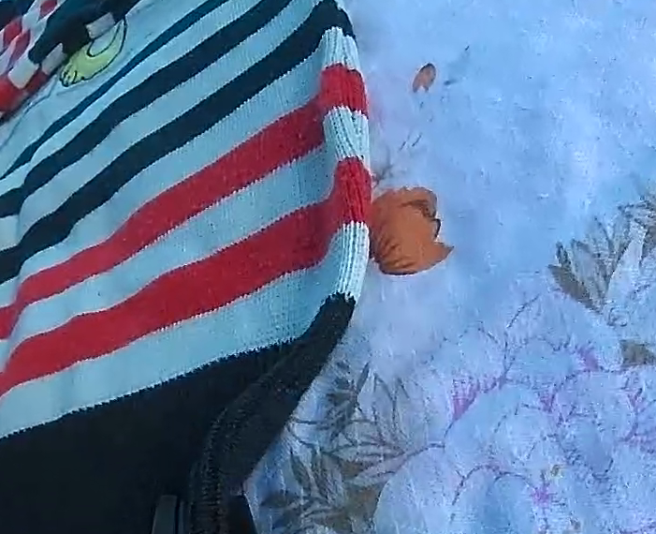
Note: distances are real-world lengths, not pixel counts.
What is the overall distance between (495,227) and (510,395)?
4.2cm

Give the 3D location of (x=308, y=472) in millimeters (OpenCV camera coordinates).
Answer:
(-4, 46, 151)

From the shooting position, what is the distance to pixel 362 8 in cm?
24.0

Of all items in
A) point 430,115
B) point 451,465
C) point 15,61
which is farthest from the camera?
point 15,61

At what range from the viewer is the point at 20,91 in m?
0.386

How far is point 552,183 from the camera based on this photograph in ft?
0.514

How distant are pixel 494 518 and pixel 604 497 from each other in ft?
0.071

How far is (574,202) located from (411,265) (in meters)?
0.042

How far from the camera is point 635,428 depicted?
116 mm

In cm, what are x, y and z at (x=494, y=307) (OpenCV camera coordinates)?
(3.6, 0.8, 14.9)

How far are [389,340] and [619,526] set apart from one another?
0.228 ft

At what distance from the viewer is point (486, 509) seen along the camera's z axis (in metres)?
0.124

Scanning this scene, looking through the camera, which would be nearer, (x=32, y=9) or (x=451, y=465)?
(x=451, y=465)

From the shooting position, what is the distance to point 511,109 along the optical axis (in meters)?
0.177

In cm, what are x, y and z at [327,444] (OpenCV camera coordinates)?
(0.0, 3.9, 15.3)

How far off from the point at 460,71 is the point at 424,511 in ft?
0.405

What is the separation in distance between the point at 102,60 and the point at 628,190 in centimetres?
27.7

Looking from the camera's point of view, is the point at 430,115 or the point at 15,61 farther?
the point at 15,61

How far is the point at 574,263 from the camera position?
14.2 cm

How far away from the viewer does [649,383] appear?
0.119 m

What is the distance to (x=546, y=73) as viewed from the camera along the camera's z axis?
0.579 ft

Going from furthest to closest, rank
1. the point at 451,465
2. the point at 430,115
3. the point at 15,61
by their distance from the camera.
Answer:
the point at 15,61 → the point at 430,115 → the point at 451,465
